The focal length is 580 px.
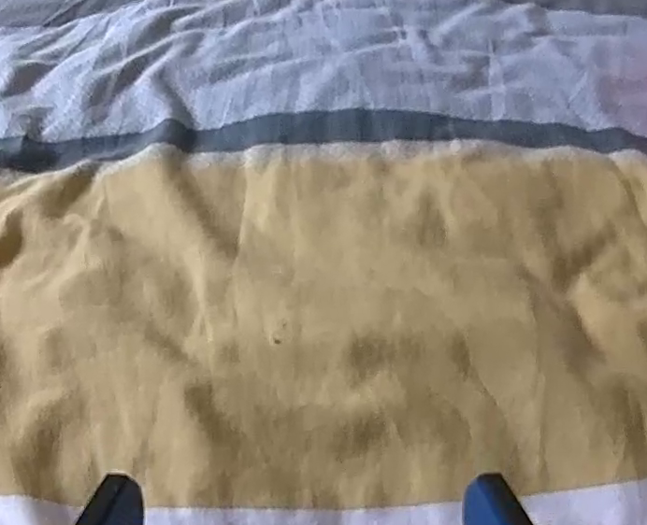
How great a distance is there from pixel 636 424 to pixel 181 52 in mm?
321

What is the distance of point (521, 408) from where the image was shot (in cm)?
17.5

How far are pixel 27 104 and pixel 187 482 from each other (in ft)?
0.86

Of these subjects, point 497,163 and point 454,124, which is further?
point 454,124

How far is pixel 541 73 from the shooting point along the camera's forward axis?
33.8 cm

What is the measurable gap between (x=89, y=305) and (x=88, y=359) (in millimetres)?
25

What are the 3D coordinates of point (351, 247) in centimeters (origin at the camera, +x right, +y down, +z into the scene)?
(1.1, -0.6, 22.3)

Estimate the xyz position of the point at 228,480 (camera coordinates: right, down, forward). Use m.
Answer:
(-0.028, 0.064, 0.160)

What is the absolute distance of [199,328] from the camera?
0.20 meters

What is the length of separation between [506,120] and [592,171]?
0.06 metres

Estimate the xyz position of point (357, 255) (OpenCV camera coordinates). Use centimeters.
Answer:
(1.3, -0.3, 22.0)

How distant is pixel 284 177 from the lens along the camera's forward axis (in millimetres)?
257

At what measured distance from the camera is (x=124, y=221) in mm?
238

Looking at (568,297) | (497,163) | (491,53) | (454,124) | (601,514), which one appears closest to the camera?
(601,514)

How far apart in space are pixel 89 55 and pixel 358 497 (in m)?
0.33

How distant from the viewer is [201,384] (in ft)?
0.59

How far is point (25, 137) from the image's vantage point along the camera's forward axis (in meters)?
0.29

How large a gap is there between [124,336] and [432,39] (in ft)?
0.92

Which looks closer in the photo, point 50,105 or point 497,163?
point 497,163

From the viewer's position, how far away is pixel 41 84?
1.065 ft

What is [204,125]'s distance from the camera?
288mm

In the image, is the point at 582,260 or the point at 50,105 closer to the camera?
the point at 582,260

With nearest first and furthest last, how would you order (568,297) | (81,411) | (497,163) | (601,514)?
(601,514) < (81,411) < (568,297) < (497,163)
